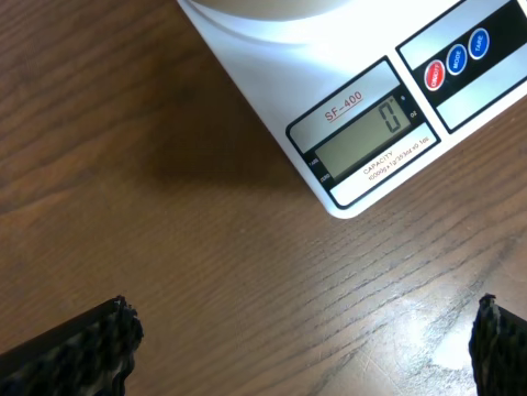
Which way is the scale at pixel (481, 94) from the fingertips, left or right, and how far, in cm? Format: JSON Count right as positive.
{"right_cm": 9.5}
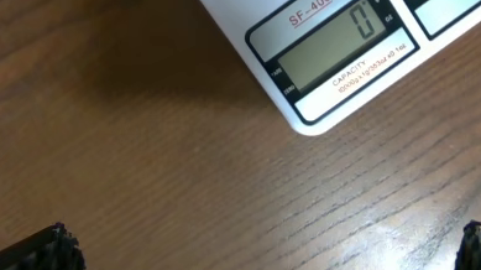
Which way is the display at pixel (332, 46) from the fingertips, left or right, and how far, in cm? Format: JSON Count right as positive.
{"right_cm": 3.0}
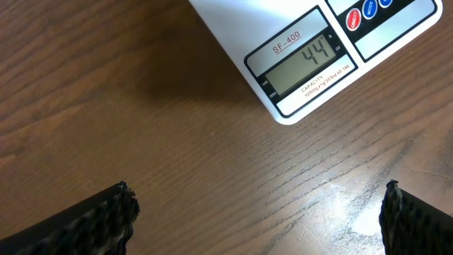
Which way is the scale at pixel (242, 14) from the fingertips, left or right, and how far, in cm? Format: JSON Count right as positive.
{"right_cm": -1.2}
